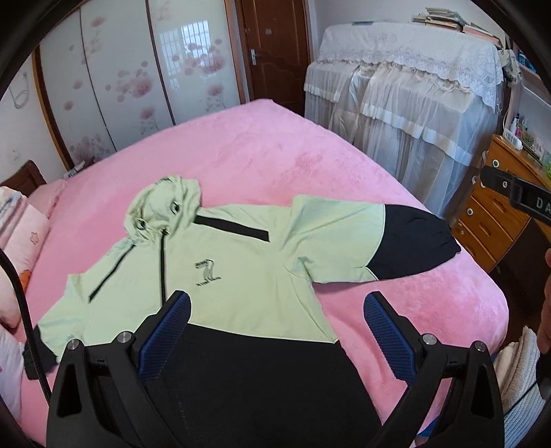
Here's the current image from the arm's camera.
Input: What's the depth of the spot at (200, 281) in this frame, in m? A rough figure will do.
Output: I'd say 0.38 metres.
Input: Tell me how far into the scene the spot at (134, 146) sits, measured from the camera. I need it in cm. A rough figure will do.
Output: The camera is 111 centimetres from the spot at (134, 146).
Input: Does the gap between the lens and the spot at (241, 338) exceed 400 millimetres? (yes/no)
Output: no
